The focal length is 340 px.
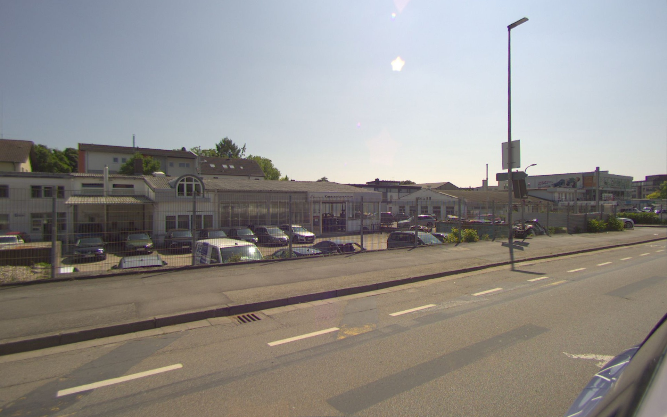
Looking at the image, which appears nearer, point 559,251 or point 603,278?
point 603,278

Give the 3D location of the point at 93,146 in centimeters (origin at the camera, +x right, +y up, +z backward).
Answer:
(-4094, 969, -6005)

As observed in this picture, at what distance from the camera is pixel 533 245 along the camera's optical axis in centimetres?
1297

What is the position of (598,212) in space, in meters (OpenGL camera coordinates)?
(19.11, -0.52, -24.45)

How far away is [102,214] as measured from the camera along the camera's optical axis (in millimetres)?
32868

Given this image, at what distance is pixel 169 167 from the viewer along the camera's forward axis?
216 ft

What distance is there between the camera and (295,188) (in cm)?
3822

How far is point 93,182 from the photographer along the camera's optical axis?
3247cm

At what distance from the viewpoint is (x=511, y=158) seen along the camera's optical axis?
49.9 ft

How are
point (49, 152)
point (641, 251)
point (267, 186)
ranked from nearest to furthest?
point (641, 251) < point (267, 186) < point (49, 152)

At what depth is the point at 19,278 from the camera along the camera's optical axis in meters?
6.77

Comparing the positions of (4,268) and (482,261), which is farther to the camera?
(482,261)

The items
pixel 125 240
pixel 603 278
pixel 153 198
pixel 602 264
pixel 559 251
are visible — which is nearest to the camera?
pixel 125 240

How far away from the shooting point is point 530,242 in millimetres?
13841

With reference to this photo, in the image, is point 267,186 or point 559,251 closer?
point 559,251

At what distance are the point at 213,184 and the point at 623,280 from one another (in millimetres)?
33726

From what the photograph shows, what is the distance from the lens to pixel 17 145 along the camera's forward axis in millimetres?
54688

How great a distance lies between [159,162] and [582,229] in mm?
63110

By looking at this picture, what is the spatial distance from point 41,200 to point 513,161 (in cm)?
3949

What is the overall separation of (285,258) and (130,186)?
3448cm

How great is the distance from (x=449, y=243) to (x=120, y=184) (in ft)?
107

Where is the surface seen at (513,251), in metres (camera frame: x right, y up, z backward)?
(6.24, -1.52, -11.66)

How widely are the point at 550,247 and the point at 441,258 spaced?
5710 mm
